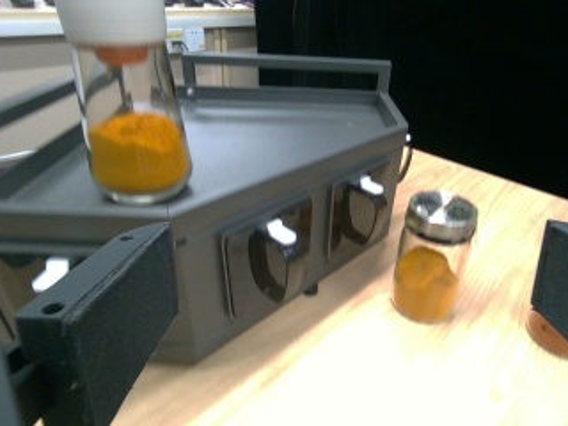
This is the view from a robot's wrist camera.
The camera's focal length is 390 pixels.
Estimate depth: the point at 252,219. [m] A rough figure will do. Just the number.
0.28
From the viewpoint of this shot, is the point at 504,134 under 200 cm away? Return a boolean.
True
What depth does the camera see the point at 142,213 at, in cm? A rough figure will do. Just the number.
23
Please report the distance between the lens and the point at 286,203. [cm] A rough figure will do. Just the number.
29
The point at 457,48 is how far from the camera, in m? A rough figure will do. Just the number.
0.88
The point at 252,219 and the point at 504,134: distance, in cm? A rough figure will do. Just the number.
73
